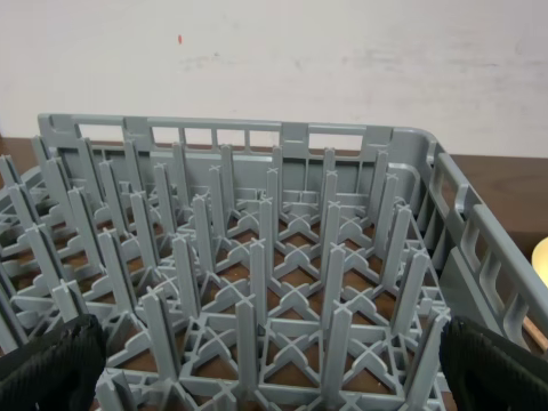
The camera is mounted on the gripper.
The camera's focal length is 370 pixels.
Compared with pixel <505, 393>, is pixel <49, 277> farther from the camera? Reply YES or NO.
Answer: YES.
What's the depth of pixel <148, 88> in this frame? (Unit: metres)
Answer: 0.576
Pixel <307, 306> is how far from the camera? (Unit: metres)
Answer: 0.297
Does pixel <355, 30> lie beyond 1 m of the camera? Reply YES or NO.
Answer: NO.
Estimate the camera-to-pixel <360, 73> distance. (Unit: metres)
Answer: 0.537
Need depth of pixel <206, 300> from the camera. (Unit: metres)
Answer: 0.311
